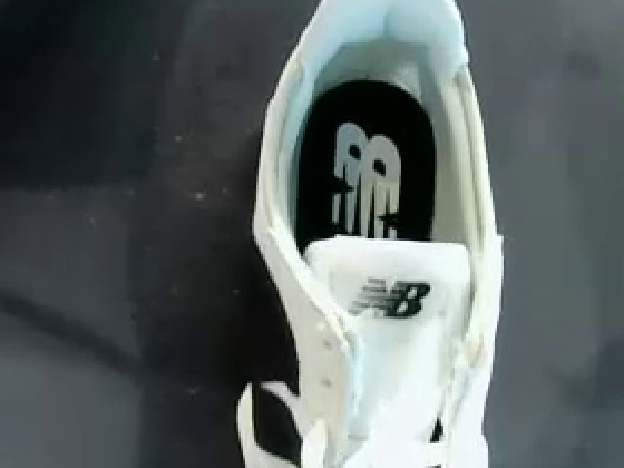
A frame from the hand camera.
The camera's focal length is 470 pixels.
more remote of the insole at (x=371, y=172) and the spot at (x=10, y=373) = the spot at (x=10, y=373)
